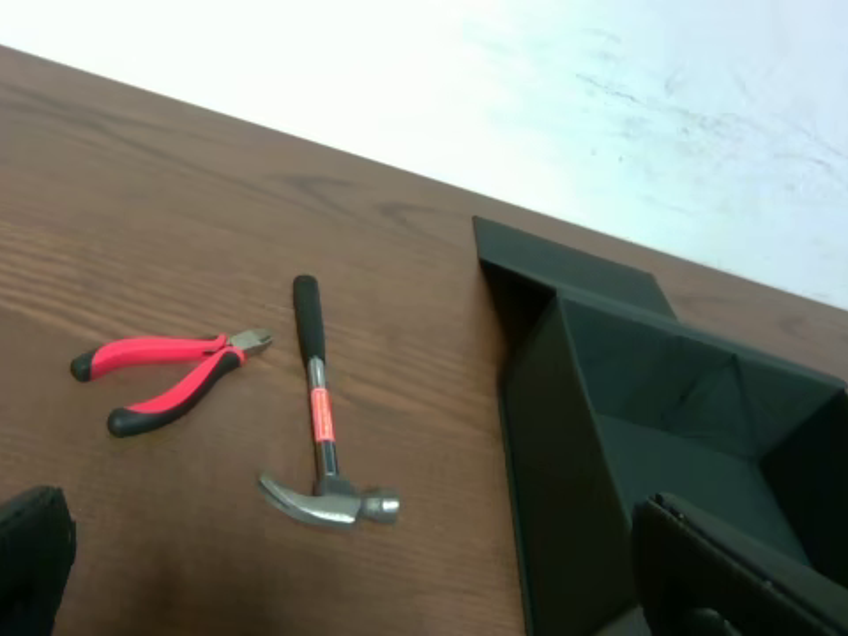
If you spun the picture half a turn, which of the hammer at pixel (336, 506) or the pliers at pixel (221, 350) would sit higher in the frame?
the hammer

If only the right half of the picture were kept, would the pliers at pixel (221, 350) be cropped out?
yes

